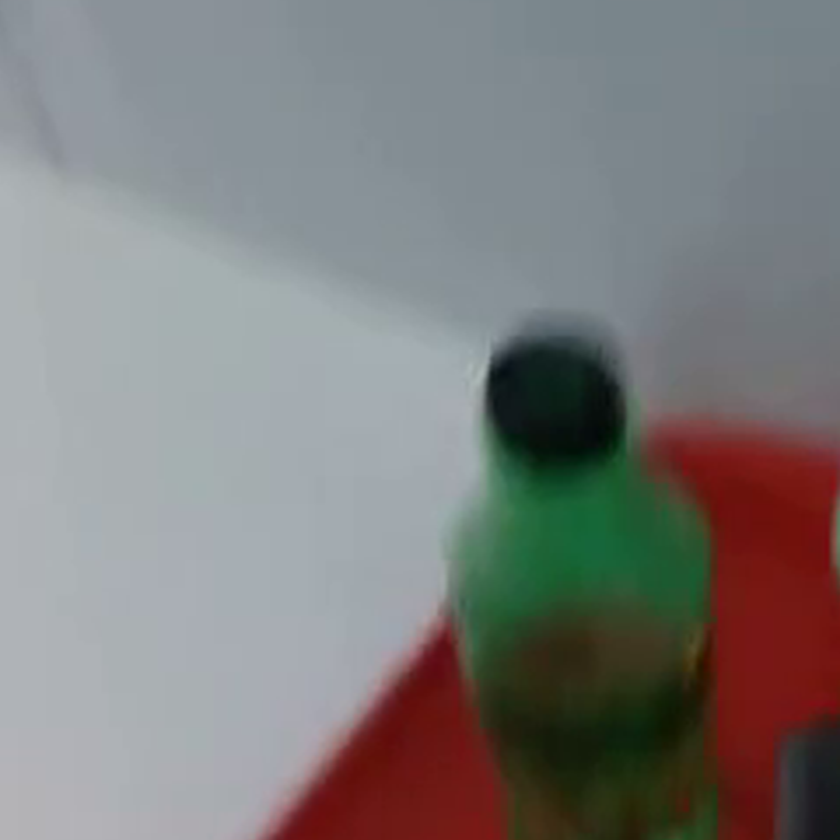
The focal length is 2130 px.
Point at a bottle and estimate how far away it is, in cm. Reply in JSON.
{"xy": [575, 558], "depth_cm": 45.9}
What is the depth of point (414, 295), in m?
0.74
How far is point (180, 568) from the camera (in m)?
0.70
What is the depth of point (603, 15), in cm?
56.1
